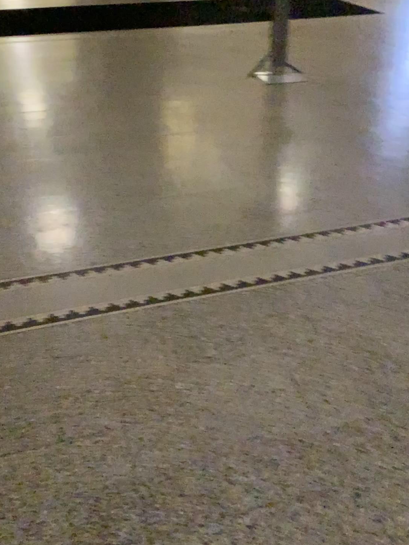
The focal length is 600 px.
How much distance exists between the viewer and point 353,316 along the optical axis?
2429 mm

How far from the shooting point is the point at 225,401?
6.72 feet

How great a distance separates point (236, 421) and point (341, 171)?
84.3 inches

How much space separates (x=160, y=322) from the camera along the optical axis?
242cm

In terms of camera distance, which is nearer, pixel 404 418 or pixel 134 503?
pixel 134 503

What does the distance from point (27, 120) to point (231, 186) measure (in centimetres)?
189

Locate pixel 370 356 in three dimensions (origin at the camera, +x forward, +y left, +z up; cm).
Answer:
(222, -61, -31)

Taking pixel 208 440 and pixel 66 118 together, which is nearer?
pixel 208 440

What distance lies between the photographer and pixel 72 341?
2.31m

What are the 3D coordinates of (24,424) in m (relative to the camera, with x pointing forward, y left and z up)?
(1.97, 0.58, -0.48)

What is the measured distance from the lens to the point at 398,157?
3831mm

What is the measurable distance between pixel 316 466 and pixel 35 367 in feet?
3.40

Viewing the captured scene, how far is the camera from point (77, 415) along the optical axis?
6.55 feet

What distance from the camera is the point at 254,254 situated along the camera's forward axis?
2866mm

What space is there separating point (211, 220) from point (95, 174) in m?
0.92

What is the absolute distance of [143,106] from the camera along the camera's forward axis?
4740 mm

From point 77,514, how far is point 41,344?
2.51 ft

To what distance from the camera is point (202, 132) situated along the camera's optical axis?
4251 mm

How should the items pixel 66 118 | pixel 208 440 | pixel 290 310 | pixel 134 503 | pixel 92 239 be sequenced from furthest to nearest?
pixel 66 118
pixel 92 239
pixel 290 310
pixel 208 440
pixel 134 503

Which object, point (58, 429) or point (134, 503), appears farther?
point (58, 429)

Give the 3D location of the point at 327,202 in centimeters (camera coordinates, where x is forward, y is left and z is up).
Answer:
(331, -68, 39)

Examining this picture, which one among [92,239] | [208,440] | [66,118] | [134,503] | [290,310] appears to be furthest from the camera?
[66,118]

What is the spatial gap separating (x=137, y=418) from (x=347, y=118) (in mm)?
3212
